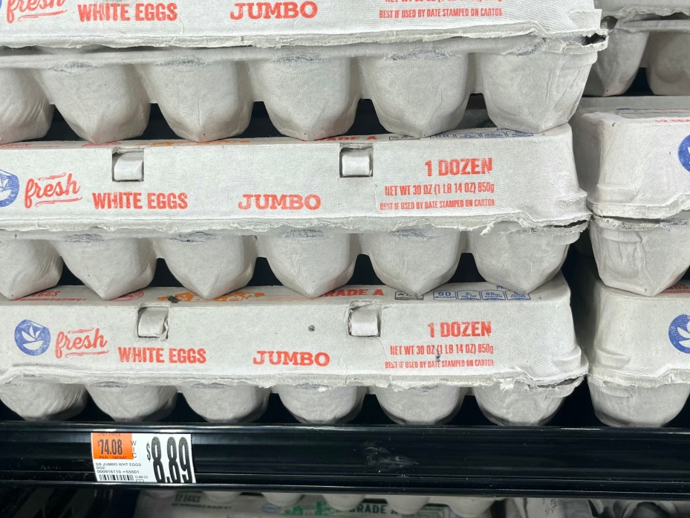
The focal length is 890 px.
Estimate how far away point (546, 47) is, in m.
0.390
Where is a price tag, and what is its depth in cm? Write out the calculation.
Position in the image: (142, 458)
Endpoints: (92, 454), (192, 461)
Apparent span = √((192 - 92)² + (461 - 454)²) = 100 px
True span ≈ 5.2 cm
Distance from the camera = focal length · true span / apparent span = 890 · 5.2 / 100 = 46.3 cm
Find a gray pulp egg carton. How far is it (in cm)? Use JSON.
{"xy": [267, 39], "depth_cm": 39.3}
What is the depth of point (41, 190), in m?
0.425
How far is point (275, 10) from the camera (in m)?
0.395
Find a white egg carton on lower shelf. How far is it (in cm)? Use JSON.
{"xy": [281, 351], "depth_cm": 44.0}
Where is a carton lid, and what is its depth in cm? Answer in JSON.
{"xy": [268, 2], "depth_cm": 39.5}
